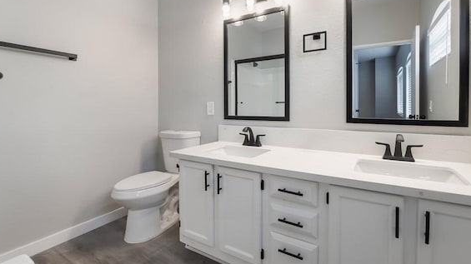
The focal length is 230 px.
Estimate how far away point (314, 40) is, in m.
1.632
